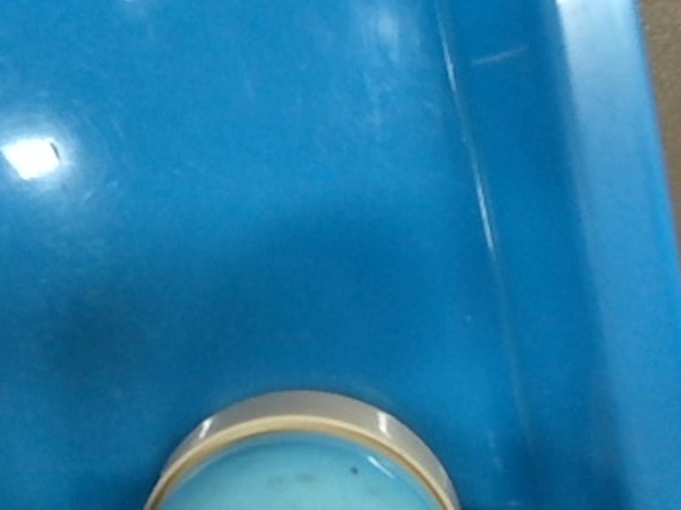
depth at the point at <614, 140>: 12 cm
range to the point at <560, 18>: 12 cm
the point at <122, 437> compared to the point at <231, 495>, nearer: the point at <231, 495>
the point at <220, 325> distance from lens: 15 cm
